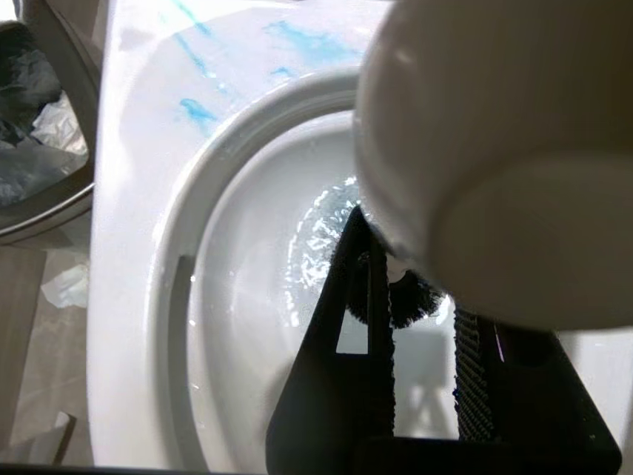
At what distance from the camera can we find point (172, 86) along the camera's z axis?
0.337m

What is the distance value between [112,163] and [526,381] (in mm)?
317

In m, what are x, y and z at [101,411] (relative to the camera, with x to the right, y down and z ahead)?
(-0.136, 0.111, 0.320)

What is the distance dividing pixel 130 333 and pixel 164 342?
23 millimetres

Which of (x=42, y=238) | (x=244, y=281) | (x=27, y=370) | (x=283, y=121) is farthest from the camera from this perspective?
(x=27, y=370)

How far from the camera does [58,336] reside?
77.4 centimetres

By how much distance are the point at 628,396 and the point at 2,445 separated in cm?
83.4

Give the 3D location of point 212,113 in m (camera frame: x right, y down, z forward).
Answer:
(-0.069, -0.084, 0.333)

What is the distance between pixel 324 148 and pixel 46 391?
631 mm

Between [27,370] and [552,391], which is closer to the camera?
[552,391]

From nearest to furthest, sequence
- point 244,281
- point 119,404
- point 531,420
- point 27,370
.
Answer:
point 531,420
point 119,404
point 244,281
point 27,370

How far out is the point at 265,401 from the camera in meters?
0.419

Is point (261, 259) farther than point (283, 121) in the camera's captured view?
Yes

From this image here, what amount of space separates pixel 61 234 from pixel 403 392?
1.257 feet

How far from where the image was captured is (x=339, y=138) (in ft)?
1.342

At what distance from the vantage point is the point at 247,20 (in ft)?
1.103

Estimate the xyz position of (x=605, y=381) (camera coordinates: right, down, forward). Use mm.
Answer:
(193, 96, 300)

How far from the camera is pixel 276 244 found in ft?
1.468

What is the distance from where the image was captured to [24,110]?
1.952ft

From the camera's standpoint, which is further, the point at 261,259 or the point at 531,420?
the point at 261,259

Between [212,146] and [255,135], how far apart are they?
42mm

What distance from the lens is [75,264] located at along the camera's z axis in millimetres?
775

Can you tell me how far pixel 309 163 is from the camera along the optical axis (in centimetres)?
42.4
